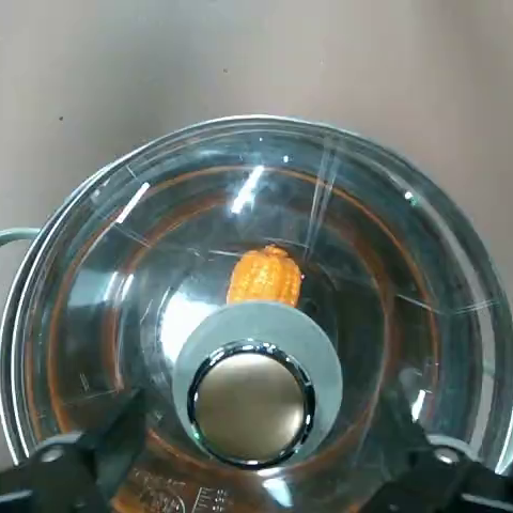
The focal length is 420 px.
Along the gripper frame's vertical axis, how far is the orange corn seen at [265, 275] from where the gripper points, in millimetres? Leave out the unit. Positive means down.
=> -32
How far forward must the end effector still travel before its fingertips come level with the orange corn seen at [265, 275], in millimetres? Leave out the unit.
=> 91
